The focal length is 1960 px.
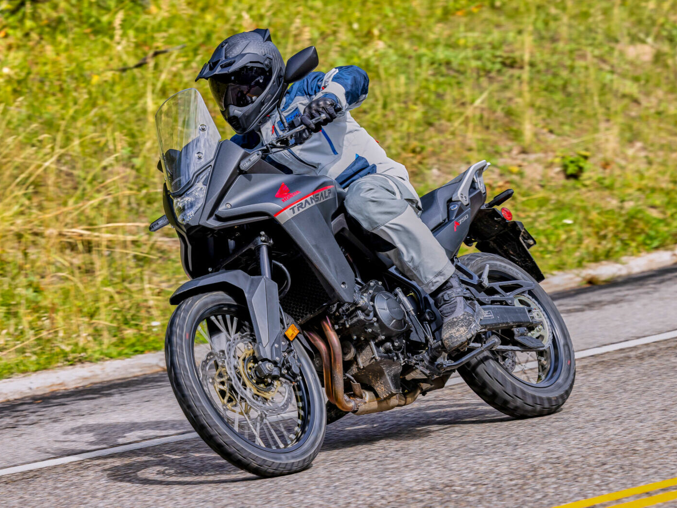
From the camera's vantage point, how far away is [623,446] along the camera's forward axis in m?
8.72

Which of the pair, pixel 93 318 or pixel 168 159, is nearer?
pixel 168 159

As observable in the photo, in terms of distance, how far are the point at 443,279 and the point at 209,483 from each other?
5.58ft

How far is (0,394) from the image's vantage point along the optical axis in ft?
44.7

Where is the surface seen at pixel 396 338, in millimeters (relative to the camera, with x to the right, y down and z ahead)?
(281, 408, 9517)

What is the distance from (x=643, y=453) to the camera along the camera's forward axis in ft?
27.7

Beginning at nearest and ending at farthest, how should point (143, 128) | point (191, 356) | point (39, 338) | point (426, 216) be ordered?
point (191, 356) < point (426, 216) < point (39, 338) < point (143, 128)

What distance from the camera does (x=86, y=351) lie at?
15109 mm

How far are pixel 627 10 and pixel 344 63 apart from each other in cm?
655

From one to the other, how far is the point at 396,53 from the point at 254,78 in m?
17.1

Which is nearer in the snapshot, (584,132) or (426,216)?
(426,216)

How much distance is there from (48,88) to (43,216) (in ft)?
13.9

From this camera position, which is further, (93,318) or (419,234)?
(93,318)

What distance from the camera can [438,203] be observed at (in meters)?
10.3

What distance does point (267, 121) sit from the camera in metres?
9.38

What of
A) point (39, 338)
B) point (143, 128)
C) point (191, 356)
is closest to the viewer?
point (191, 356)

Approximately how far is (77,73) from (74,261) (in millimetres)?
5496

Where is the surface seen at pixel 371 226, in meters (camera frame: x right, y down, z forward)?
(0.16, -0.13, 9.31)

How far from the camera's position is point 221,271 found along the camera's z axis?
8.63 m

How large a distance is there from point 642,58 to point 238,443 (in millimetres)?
20309

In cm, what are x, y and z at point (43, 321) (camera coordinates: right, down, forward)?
(-238, 54, 1577)

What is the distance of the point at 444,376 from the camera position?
393 inches

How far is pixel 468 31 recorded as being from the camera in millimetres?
27868
